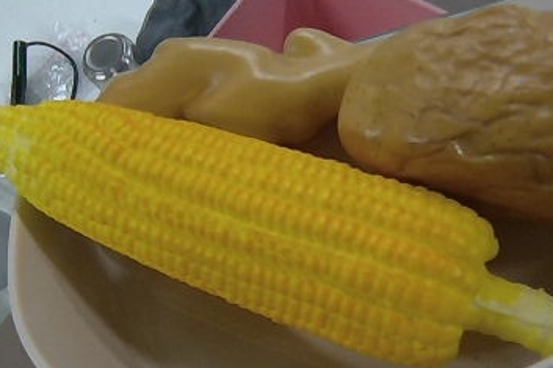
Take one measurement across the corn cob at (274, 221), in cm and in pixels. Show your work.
Real span ≈ 4.0 cm
Opposite edges: (247, 309), (297, 152)
Span in pixels = √((297 - 247)² + (309 - 152)²) = 165 px
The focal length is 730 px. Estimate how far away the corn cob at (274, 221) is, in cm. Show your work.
Distance = focal length × real span / span in pixels = 730 × 4.0 / 165 = 17.7 cm
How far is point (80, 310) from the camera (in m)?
0.208
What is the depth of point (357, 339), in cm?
17.0
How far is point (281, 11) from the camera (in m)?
0.527
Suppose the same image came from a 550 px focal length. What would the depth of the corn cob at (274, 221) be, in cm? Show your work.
Distance = focal length × real span / span in pixels = 550 × 4.0 / 165 = 13.3 cm
